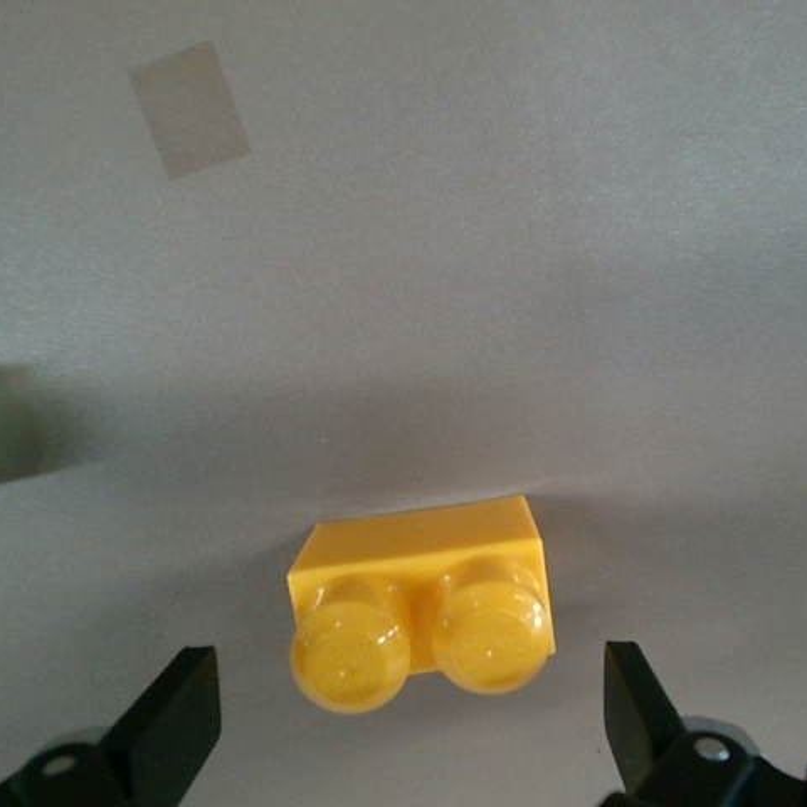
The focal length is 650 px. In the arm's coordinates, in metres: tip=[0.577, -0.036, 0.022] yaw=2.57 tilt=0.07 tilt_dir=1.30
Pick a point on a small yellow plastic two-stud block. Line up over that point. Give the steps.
Small yellow plastic two-stud block: at (400, 596)
Where the gripper would land: (414, 657)
Error right in the picture: about -0.002 m
Error up in the picture: about 0.019 m
Picture right, in the arm's axes = (cos(yaw), sin(yaw)) = (cos(2.57), sin(2.57)) = (-0.841, 0.541)
Picture up, in the arm's axes = (-sin(yaw), cos(yaw)) = (-0.541, -0.841)
Move = error right * picture right + error up * picture up = -0.002 * (-0.841, 0.541) + 0.019 * (-0.541, -0.841) = (-0.009, -0.017) m
Target = tip + move = (0.577, -0.036) + (-0.009, -0.017) = (0.568, -0.053) m
Length of the move = sqrt((-0.009)^2 + (-0.017)^2) = 0.019 m
Lined up before the move (within 0.02 m)? 0.019 < 0.02, so yes
